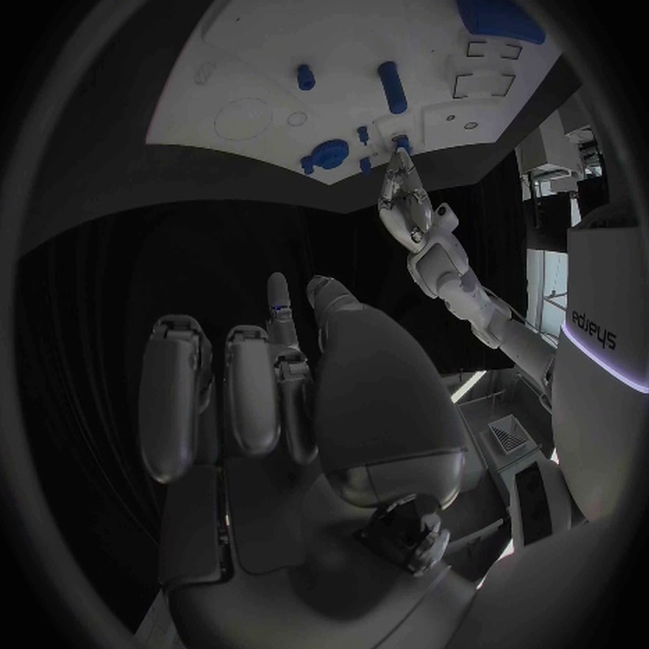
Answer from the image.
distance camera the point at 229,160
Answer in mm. 205
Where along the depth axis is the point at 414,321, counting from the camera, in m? 1.08
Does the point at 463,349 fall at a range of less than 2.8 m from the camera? Yes.
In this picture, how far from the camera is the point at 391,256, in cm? 94
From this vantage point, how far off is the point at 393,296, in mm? 1017
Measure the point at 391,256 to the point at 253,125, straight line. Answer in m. 0.91
